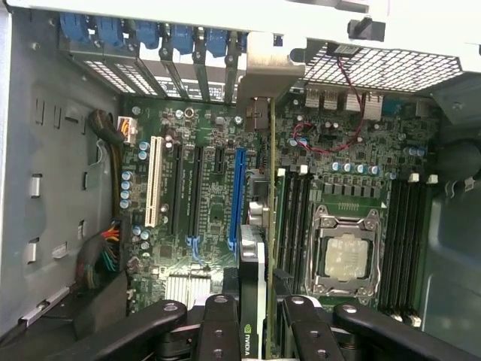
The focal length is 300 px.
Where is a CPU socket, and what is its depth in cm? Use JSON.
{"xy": [344, 247], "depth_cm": 29.9}
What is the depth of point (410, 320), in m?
0.297
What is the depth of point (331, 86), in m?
0.267
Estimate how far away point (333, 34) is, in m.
0.146
